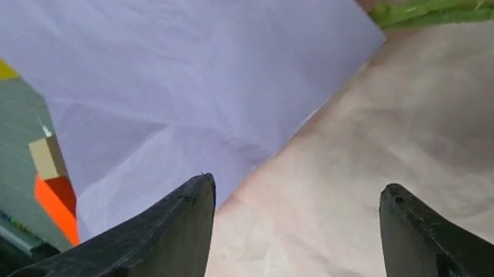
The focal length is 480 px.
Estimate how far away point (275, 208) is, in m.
0.206
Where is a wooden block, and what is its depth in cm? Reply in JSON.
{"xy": [43, 148], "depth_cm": 28.0}
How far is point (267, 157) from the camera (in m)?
0.193
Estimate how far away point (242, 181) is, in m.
0.214
